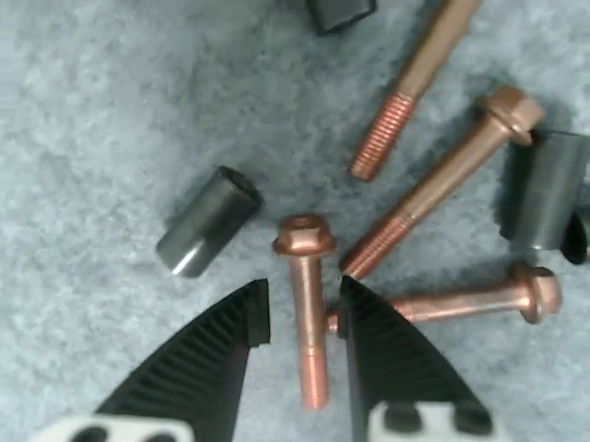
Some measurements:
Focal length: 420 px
Give me the depth of the grey sleeve seen at (207, 221). No need to be exact. Answer: 13 centimetres
Find the distance between the surface at (327, 222) and the camera. No need to be exact. Answer: 14 centimetres
How far from the camera would you say the surface at (443, 384) is? No need to be exact. Answer: 8 centimetres
If you measured straight from the surface at (158, 99) to the grey sleeve seen at (207, 221) with a ruler, what would you get? No need to be exact. Answer: 4 centimetres
how far away is the surface at (255, 85) from the camera in this shot
No need to be exact. Answer: 13 centimetres
distance from the surface at (174, 17) to the surface at (99, 56)? No need to be exact. Answer: 3 centimetres
What's the camera's distance to the surface at (99, 56)? No need to be exact. Answer: 13 centimetres
Guess how far the surface at (147, 299) is from the lens. No need to be exact. Answer: 15 centimetres
